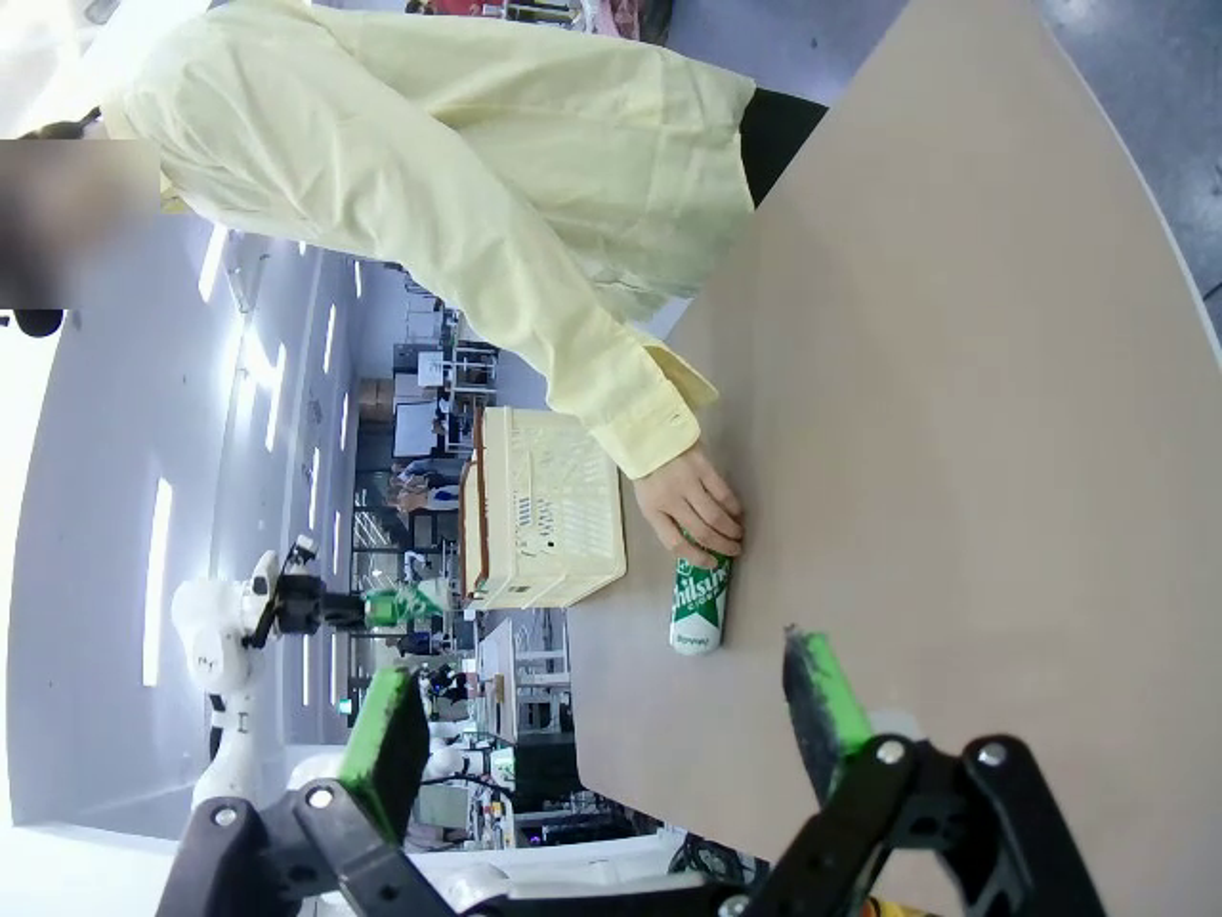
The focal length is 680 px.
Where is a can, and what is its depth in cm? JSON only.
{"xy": [697, 606], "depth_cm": 65.5}
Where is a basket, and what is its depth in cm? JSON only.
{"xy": [541, 486], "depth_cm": 96.4}
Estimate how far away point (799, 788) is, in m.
0.518
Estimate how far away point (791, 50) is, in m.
1.727
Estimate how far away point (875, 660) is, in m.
0.442
